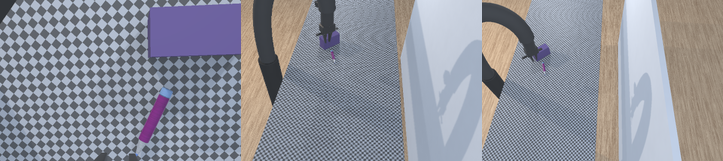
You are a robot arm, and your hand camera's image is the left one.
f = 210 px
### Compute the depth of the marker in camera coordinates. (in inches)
9.5 inches

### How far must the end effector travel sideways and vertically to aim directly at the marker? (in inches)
1.3 inches to the right, 0.1 inches up

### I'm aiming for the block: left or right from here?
right

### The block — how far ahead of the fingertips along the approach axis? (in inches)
1.9 inches

